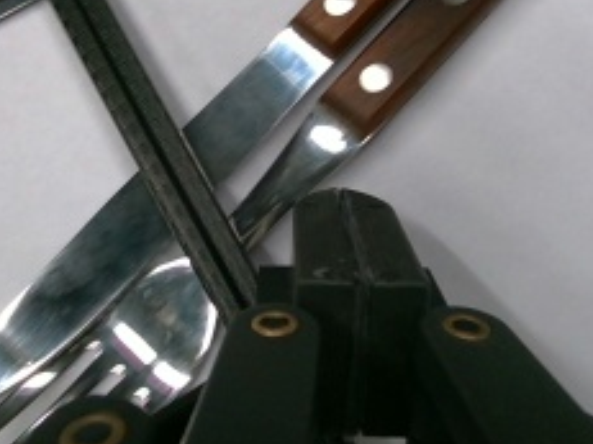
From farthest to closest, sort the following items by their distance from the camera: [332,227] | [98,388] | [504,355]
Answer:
[98,388]
[332,227]
[504,355]

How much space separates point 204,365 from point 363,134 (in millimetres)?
54

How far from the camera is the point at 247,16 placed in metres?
0.124

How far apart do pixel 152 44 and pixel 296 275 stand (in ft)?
0.243

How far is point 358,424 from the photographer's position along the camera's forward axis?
7.8cm

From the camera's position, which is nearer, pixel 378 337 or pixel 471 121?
pixel 378 337

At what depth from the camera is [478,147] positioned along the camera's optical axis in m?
0.117

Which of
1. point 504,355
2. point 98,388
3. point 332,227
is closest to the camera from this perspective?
point 504,355

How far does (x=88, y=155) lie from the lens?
11.6 cm

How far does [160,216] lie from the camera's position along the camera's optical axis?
0.361ft

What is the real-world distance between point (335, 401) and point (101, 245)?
0.058m

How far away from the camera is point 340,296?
2.88 inches

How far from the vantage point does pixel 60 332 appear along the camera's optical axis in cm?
10.7

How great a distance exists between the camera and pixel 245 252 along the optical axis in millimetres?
109

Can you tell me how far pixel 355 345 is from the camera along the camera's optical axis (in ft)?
0.246

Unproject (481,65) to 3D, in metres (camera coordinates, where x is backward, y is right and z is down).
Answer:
(-0.122, 0.041, -0.035)

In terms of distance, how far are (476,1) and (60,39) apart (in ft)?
0.300

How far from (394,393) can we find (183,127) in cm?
7.1

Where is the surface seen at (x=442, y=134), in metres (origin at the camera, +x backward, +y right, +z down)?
(-0.118, 0.031, -0.019)

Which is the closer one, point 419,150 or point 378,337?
point 378,337

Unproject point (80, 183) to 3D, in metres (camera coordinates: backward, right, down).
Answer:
(-0.115, -0.045, -0.008)

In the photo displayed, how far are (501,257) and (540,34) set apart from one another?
0.172 feet
